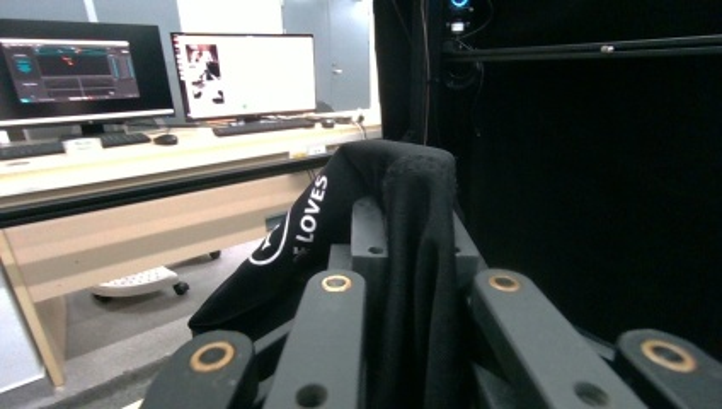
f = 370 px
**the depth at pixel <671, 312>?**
about 104.2 centimeters

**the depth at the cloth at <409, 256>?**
about 8.2 centimeters

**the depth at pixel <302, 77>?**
about 179.7 centimeters

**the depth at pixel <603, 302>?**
about 119.8 centimeters

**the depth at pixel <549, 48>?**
about 114.9 centimeters

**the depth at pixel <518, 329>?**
about 6.0 centimeters

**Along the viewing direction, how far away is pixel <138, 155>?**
about 119.3 centimeters

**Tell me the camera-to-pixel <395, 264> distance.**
about 8.1 centimeters

